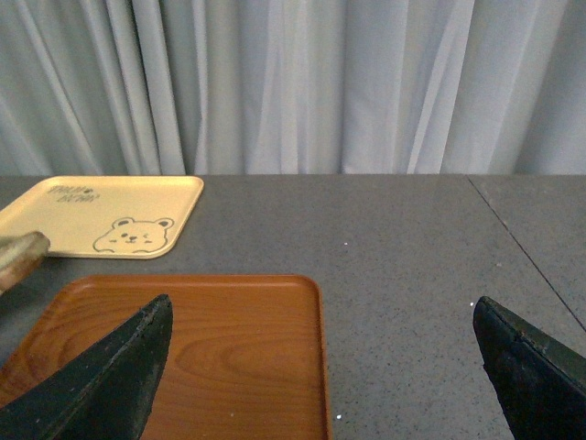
Before approaching the wood tray at (244, 376), the arm must first move 54 mm left and 224 mm down.
Moving straight along its axis, the tool tip reaches the level of the wood tray at (244, 376) after 148 mm.
